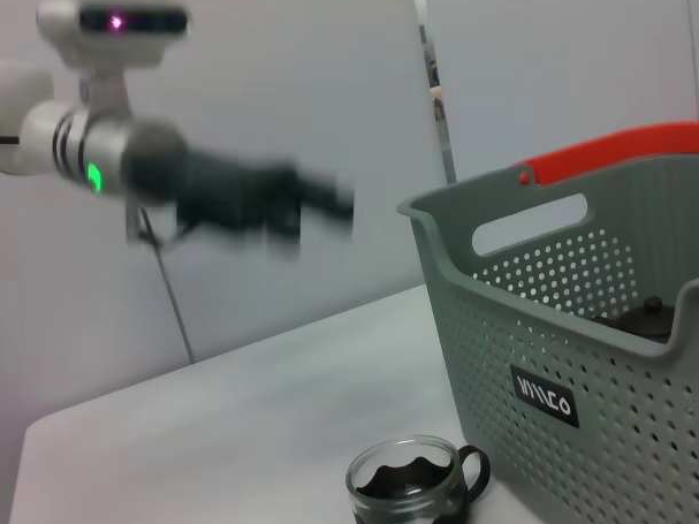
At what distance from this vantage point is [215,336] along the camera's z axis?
90.8 cm

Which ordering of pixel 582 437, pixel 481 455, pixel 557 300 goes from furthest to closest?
pixel 557 300 → pixel 481 455 → pixel 582 437

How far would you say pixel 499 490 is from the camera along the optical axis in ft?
1.601

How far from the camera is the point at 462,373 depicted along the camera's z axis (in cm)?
49.4

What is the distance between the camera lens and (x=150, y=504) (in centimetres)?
58.0

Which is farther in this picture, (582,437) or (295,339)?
(295,339)

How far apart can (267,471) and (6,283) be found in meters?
0.435

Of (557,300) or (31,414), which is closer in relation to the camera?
(557,300)

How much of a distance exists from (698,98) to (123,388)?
709 millimetres

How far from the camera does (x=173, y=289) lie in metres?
0.882

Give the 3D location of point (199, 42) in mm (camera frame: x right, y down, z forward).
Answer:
(-177, -260, 831)

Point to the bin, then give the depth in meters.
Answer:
(579, 331), 0.323 meters

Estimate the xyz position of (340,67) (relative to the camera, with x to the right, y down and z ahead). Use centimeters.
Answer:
(-1.2, -24.6, 88.3)

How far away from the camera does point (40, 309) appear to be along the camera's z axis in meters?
0.840

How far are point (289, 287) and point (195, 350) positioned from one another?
146mm

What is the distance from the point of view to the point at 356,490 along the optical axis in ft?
1.475

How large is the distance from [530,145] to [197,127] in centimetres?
39.4

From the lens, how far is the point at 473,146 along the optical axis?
2.952 feet
